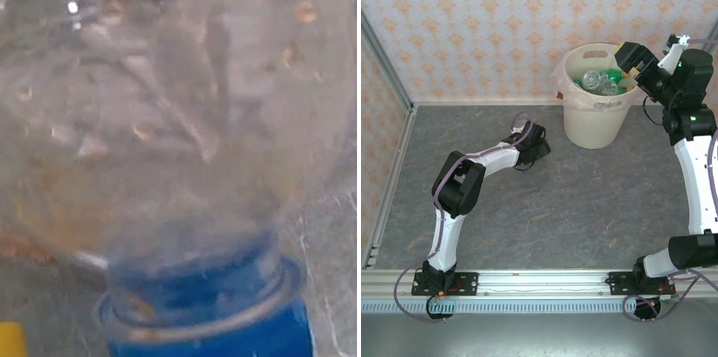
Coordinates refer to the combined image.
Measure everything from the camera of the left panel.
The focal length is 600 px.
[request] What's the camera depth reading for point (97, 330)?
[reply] 4.5 inches
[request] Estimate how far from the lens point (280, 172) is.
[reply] 2.9 inches
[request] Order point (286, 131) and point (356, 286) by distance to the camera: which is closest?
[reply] point (286, 131)
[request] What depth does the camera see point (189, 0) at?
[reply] 2.4 inches
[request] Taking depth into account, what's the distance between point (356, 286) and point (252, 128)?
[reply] 3.2 inches
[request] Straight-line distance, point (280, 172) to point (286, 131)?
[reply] 0.2 inches
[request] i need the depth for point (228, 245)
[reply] 3.0 inches
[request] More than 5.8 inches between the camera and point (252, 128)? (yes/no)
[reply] no
